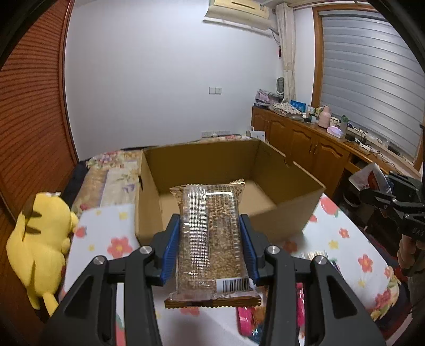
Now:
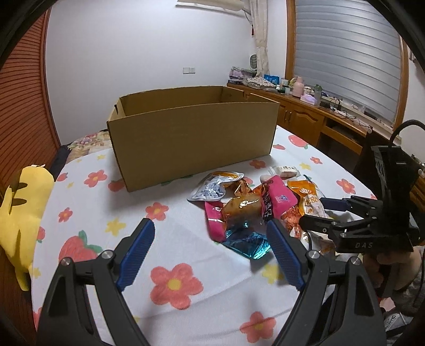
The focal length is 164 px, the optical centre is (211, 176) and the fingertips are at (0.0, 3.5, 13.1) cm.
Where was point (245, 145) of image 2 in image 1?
[281, 229]
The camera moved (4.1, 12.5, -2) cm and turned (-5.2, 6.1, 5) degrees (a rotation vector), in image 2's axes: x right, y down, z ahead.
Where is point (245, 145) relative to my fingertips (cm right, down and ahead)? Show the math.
In image 1: (281, 229)
Lens distortion: too large to triangulate
Depth by eye ≈ 30.1 cm
Right of the camera ≈ 6.4 cm
Down from the camera ≈ -5.9 cm
From the fingertips = (right, down, depth) − fingertips = (6.4, -5.9, 30.1) − (0.0, 3.5, 13.1) = (6.4, -9.4, 17.0) cm
Between the fingers? no
